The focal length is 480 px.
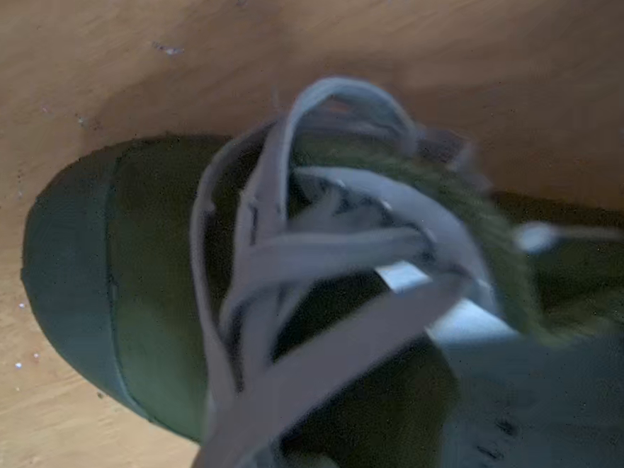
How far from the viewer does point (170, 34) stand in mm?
175

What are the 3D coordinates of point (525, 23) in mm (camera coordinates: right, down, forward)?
(70, -65, 161)

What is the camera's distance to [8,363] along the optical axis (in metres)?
0.199

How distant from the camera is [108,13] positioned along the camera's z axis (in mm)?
177

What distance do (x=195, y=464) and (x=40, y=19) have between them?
6.71 inches

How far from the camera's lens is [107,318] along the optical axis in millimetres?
150

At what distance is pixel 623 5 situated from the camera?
157mm

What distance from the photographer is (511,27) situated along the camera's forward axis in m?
0.161

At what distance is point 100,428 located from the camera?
0.647 feet

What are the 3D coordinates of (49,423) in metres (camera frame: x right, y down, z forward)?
(-0.114, 0.077, 0.200)

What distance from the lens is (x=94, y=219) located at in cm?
15.2

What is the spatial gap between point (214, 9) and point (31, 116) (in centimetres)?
8.4

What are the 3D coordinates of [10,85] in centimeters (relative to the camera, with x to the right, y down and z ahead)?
(-12.1, -5.6, 18.5)

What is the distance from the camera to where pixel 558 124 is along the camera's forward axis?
16.3 cm

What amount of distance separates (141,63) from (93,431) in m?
0.144

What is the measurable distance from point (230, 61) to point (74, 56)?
6.3 centimetres

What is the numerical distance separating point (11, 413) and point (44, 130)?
0.116m
